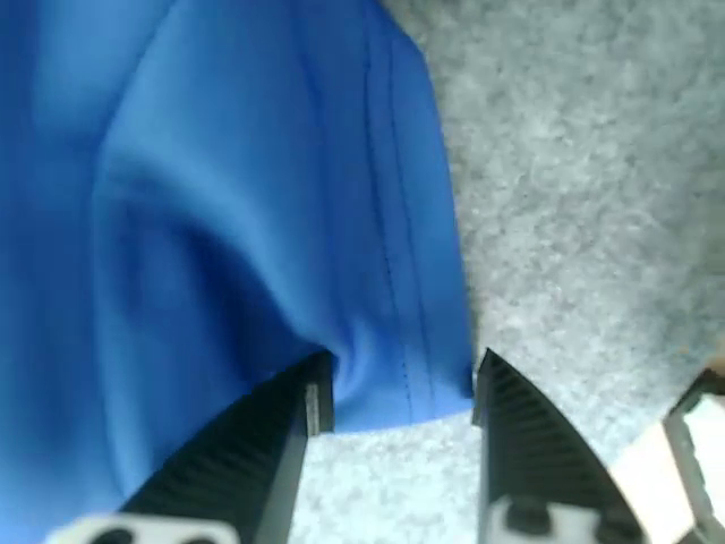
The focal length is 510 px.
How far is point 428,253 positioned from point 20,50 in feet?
0.293

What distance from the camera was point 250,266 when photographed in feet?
0.367

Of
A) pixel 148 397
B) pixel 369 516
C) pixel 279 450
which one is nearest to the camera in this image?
pixel 279 450

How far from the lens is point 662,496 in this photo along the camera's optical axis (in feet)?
0.533

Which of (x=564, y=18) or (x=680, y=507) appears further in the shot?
(x=680, y=507)

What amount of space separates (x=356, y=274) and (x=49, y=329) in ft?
0.220

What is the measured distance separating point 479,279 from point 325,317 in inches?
1.55

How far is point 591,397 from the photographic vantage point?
138 millimetres

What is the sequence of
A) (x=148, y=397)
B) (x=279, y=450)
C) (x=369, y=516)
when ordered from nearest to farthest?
(x=279, y=450), (x=148, y=397), (x=369, y=516)

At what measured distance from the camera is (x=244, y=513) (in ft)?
0.264

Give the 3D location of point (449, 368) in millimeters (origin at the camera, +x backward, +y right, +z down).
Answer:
(-120, 21, 23)

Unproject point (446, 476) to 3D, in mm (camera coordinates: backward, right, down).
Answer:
(-147, 25, 58)

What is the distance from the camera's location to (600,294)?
0.127 m

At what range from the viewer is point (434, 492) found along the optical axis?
15.0 centimetres

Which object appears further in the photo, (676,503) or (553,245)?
(676,503)

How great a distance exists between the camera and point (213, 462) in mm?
91

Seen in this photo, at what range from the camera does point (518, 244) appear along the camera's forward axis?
123mm

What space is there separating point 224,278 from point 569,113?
85 millimetres

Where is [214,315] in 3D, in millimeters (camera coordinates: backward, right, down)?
(-115, -33, 10)

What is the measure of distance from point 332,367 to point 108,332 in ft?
0.165

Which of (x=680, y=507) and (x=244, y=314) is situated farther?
(x=680, y=507)

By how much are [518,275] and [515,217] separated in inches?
0.58

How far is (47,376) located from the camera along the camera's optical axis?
0.366ft
